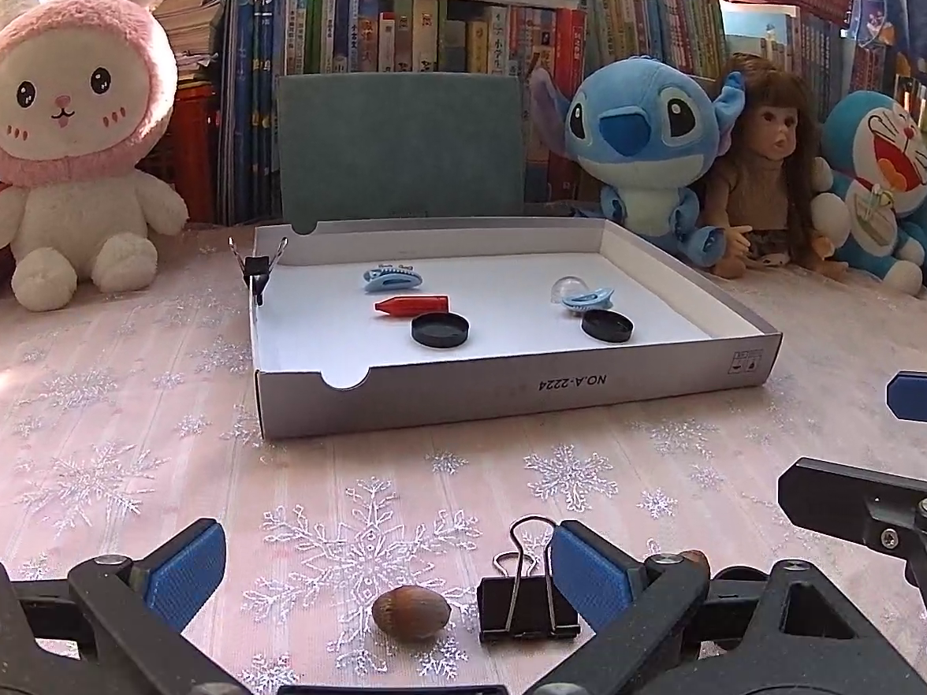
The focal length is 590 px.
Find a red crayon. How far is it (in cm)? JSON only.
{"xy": [411, 306], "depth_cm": 36.2}
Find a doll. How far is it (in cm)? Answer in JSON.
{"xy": [757, 191], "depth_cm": 49.7}
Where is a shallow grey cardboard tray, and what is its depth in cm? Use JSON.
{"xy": [739, 352], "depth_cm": 29.4}
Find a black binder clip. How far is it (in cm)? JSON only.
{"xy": [524, 604], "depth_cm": 17.8}
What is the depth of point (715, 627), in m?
0.081
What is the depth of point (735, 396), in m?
0.303
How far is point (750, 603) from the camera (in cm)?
7.8
